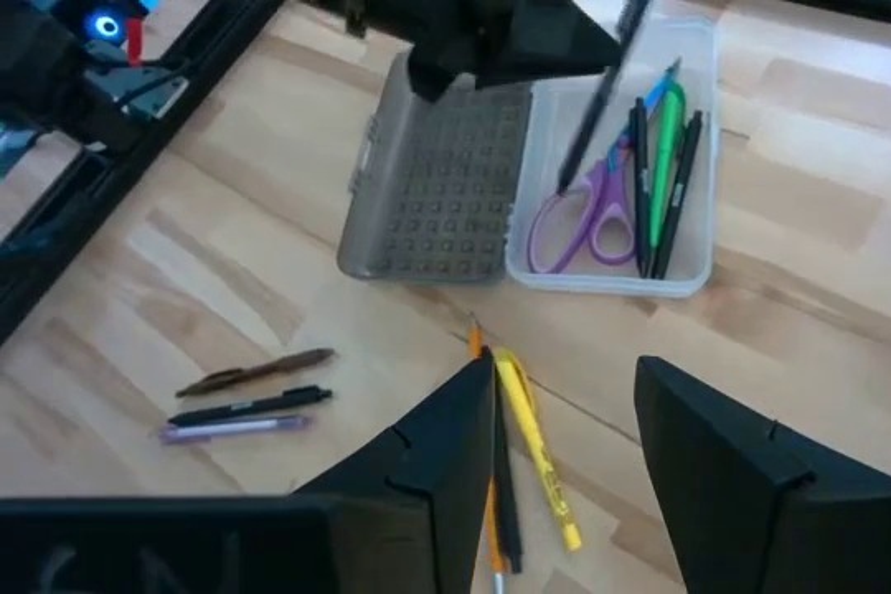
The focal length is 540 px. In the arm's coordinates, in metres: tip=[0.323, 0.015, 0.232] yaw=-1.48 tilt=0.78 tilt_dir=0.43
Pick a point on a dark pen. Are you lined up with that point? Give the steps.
Dark pen: pixel (591, 108)
Where the gripper would land if lowered straight down: (668, 466)
Offset right in the picture ~ -0.036 m
Offset up in the picture ~ 0.275 m
Picture right, in the arm's axes = (cos(yaw), sin(yaw)) = (cos(-1.48), sin(-1.48)) = (0.091, -0.996)
Picture up, in the arm's axes = (-sin(yaw), cos(yaw)) = (0.996, 0.091)
Move = offset right * picture right + offset up * picture up = -0.036 * (0.091, -0.996) + 0.275 * (0.996, 0.091) = (0.271, 0.061) m
New position = tip + move = (0.323, 0.015) + (0.271, 0.061) = (0.594, 0.076) m
Length of the move = sqrt(0.271**2 + 0.061**2) = 0.278 m
Lined up (within 0.02 m)? 0.278 >= 0.02, so no
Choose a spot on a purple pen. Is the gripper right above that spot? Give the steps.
Purple pen: pixel (243, 428)
Where the gripper would land if lowered straight down: (668, 466)
Offset right in the picture ~ -0.309 m
Offset up in the picture ~ 0.029 m
Picture right, in the arm's axes = (cos(yaw), sin(yaw)) = (cos(-1.48), sin(-1.48)) = (0.091, -0.996)
Picture up, in the arm's axes = (-sin(yaw), cos(yaw)) = (0.996, 0.091)
Move = offset right * picture right + offset up * picture up = -0.309 * (0.091, -0.996) + 0.029 * (0.996, 0.091) = (0.001, 0.310) m
New position = tip + move = (0.323, 0.015) + (0.001, 0.310) = (0.324, 0.325) m
Length of the move = sqrt(0.001**2 + 0.310**2) = 0.310 m
Lined up (within 0.02 m)? 0.310 >= 0.02, so no
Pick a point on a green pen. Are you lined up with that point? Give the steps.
Green pen: pixel (665, 142)
Where the gripper would land if lowered straight down: (668, 466)
Offset right in the picture ~ 0.018 m
Offset up in the picture ~ 0.223 m
Picture right, in the arm's axes = (cos(yaw), sin(yaw)) = (cos(-1.48), sin(-1.48)) = (0.091, -0.996)
Picture up, in the arm's axes = (-sin(yaw), cos(yaw)) = (0.996, 0.091)
Move = offset right * picture right + offset up * picture up = 0.018 * (0.091, -0.996) + 0.223 * (0.996, 0.091) = (0.224, 0.002) m
New position = tip + move = (0.323, 0.015) + (0.224, 0.002) = (0.547, 0.017) m
Length of the move = sqrt(0.224**2 + 0.002**2) = 0.224 m
Lined up (within 0.02 m)? 0.224 >= 0.02, so no
